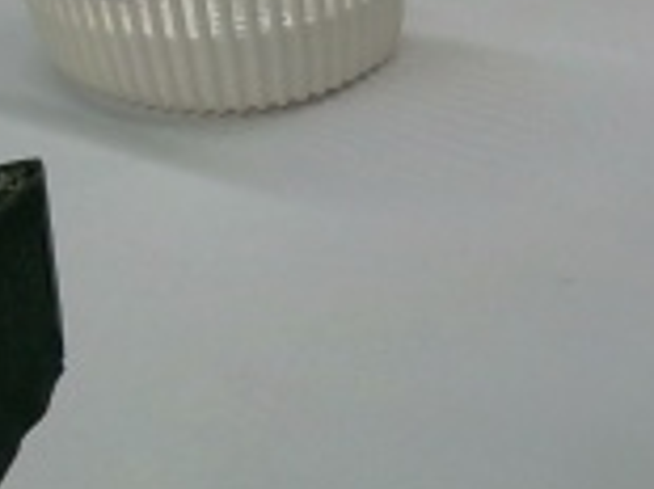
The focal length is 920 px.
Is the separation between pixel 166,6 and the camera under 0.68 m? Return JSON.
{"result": true}
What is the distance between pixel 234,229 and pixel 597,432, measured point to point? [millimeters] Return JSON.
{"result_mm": 115}
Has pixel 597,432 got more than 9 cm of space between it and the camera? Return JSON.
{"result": true}
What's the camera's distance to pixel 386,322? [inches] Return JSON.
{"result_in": 8.8}
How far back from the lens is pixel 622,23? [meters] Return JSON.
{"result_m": 0.348}
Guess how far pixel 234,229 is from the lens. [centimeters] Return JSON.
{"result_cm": 26.1}
